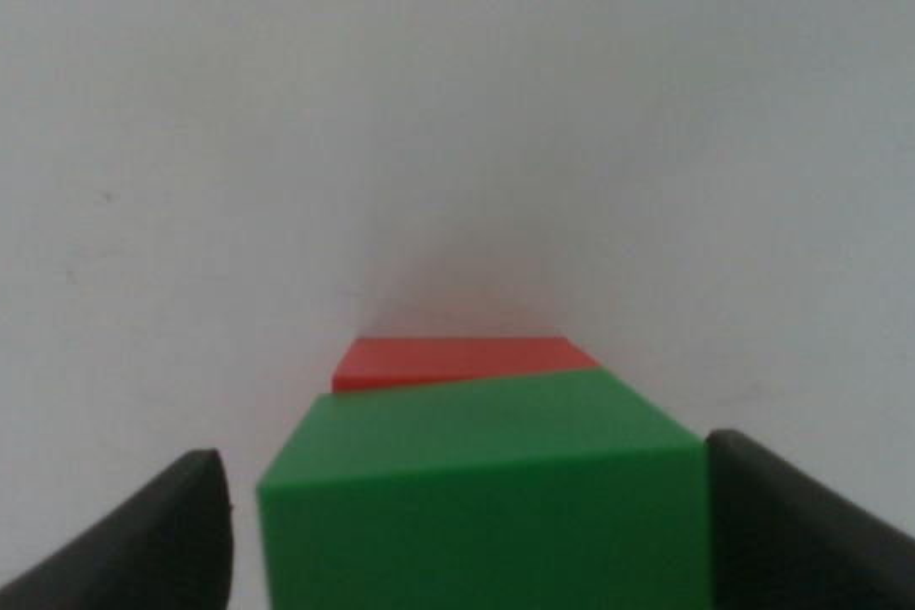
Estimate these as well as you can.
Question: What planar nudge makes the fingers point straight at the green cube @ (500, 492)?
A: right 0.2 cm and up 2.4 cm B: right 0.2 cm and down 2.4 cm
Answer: A: right 0.2 cm and up 2.4 cm

